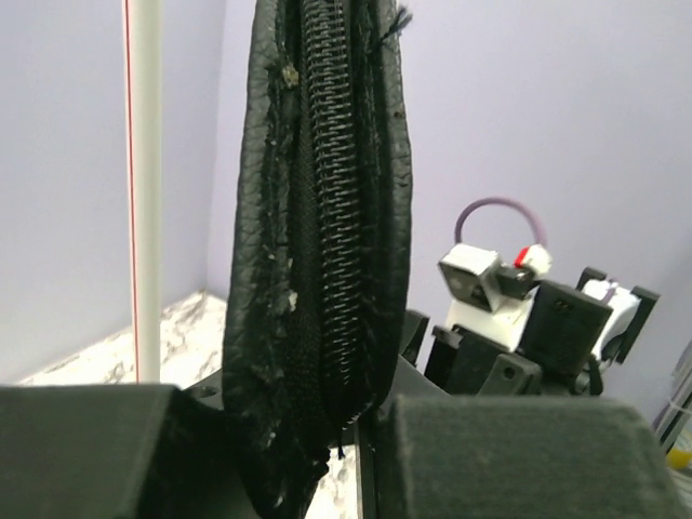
- sensor-to-pixel (620, 354) distance: 56.6 cm
- lens-to-pixel (344, 152) distance: 7.8 cm
- 3D dist pixel (51, 248) to pixel (92, 91): 26.8 cm
